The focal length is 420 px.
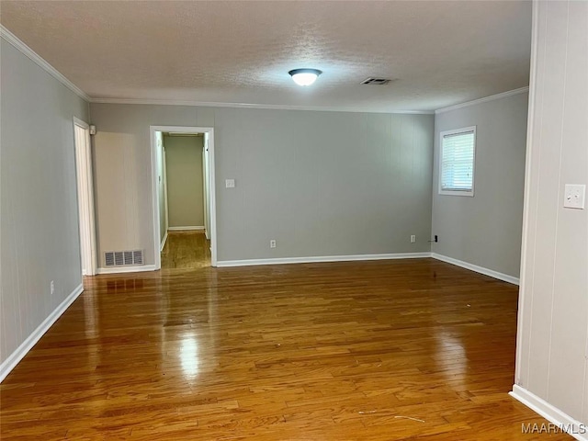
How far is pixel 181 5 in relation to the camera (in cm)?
247

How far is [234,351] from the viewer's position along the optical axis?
3162 millimetres

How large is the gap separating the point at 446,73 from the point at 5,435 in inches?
174

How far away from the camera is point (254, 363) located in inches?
117

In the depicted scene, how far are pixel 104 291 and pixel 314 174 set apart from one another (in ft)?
10.8

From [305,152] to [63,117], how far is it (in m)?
3.20

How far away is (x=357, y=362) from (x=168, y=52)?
2834mm

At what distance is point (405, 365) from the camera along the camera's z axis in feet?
9.62

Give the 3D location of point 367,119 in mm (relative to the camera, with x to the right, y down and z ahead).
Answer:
(1125, -1549, 6434)

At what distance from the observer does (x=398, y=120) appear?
21.5 ft

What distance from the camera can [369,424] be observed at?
88.3 inches

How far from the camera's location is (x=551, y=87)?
2.19m

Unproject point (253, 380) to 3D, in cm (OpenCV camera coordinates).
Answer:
(-27, 104, 271)

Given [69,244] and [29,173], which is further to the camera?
[69,244]

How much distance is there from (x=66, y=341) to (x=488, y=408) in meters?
3.10

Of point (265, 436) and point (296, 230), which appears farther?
point (296, 230)

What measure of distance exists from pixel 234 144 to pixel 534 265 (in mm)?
4466

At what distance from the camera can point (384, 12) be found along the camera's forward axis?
2594 mm

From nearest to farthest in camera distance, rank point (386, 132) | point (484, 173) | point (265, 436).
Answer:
point (265, 436)
point (484, 173)
point (386, 132)

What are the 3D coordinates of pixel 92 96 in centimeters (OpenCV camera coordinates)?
(-256, -158, 530)

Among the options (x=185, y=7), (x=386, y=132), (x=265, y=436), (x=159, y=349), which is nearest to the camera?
(x=265, y=436)

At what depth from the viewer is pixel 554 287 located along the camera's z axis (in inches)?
87.2

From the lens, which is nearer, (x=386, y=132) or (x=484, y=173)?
(x=484, y=173)
